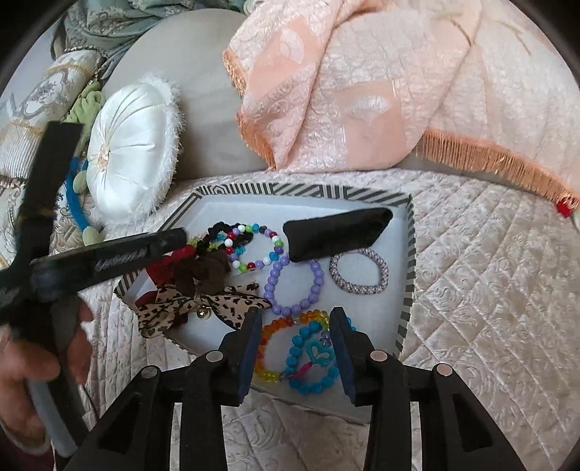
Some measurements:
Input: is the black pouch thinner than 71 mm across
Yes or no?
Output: yes
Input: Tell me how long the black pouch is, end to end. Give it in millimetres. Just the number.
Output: 100
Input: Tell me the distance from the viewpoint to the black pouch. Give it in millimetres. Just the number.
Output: 210
